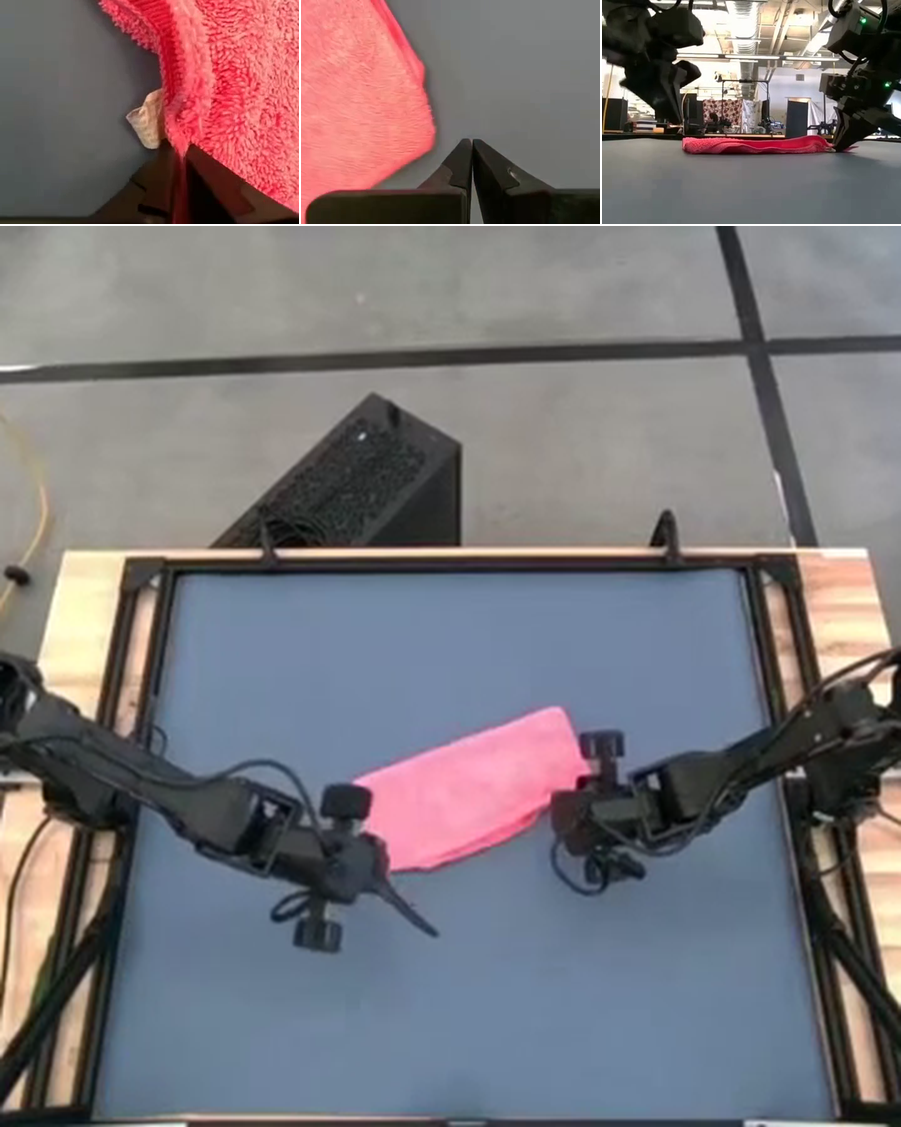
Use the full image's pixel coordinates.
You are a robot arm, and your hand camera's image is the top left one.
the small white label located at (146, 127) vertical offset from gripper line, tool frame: Up 0.4 in.
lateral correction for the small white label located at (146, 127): Left 0.4 in.
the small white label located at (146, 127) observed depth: 4.2 in.
